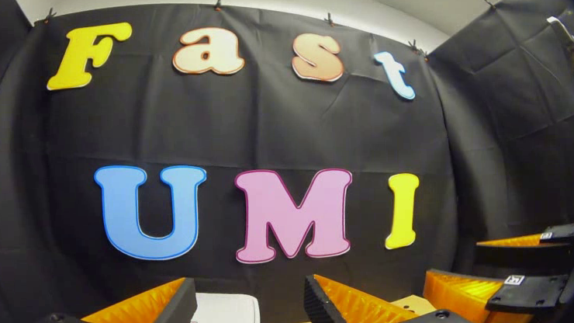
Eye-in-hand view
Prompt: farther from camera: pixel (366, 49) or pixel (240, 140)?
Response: Pixel (366, 49) is more distant.

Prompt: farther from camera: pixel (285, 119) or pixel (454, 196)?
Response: Pixel (454, 196) is more distant.

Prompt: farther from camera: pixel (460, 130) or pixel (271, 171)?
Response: Pixel (460, 130) is more distant.

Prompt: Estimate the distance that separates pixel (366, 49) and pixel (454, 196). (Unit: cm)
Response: Estimated: 78 centimeters.

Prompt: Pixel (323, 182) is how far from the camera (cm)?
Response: Somewhere near 74 centimeters.

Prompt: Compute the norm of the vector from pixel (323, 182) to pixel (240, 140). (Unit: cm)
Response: I'd say 28 centimeters.

